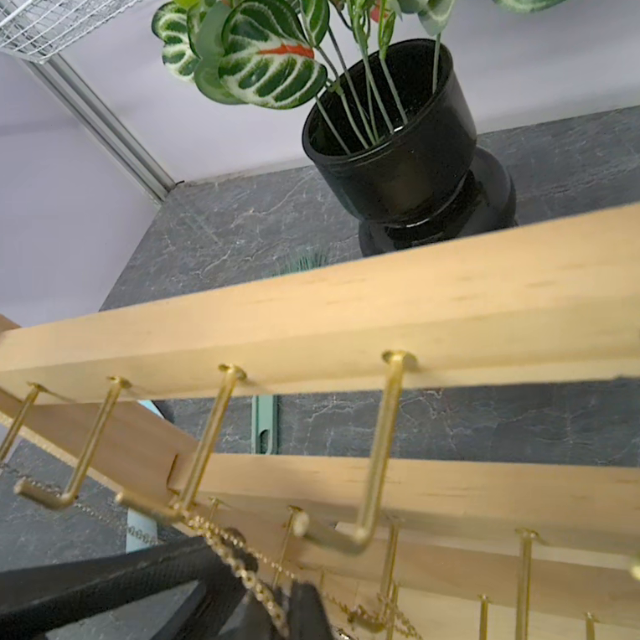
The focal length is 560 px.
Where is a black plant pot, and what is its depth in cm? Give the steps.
Position in the image: (426, 188)
Endpoints: (334, 191), (472, 125)
Span in the image = sqrt((472 - 334)^2 + (191 - 125)^2) = 153 px
Real span: about 8.0 cm
Depth = focal length * real span / span in the image = 560 * 8.0 / 153 = 29.3 cm
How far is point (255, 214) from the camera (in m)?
0.670
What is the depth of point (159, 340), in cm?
13.1
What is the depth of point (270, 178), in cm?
69.8
